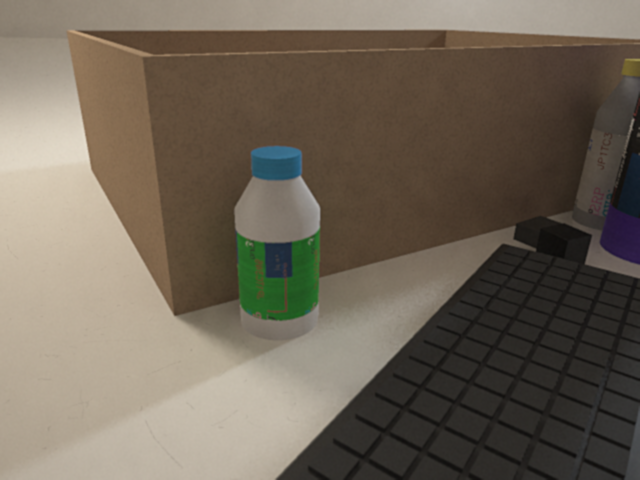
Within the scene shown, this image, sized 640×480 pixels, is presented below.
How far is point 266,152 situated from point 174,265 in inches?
3.98

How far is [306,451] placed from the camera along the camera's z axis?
0.225m

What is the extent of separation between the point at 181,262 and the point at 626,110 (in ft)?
1.354

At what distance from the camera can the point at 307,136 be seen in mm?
350

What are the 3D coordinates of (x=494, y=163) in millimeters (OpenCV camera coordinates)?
(159, -70, 458)

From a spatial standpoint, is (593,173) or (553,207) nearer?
(593,173)

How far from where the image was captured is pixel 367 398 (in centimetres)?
25.7

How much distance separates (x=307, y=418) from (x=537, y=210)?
1.200ft

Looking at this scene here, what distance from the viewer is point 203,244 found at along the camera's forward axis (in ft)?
1.114

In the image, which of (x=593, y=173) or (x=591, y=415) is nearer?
(x=591, y=415)

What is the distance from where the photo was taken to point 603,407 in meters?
0.249

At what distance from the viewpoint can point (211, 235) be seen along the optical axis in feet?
1.116

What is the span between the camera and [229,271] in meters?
0.358

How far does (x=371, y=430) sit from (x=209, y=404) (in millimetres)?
92

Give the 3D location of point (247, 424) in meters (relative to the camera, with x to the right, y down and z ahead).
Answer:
(-0.037, 0.095, 0.258)

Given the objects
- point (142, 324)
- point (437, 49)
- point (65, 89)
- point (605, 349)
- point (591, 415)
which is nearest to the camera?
point (591, 415)

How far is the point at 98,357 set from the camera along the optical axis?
306 mm
